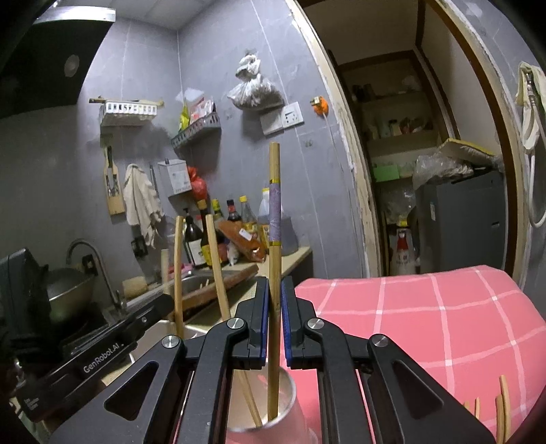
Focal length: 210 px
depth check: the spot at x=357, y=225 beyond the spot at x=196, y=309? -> Yes
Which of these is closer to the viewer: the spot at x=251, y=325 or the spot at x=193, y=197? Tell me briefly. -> The spot at x=251, y=325 is closest.
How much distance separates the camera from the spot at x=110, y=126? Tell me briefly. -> Looks like 622 millimetres.
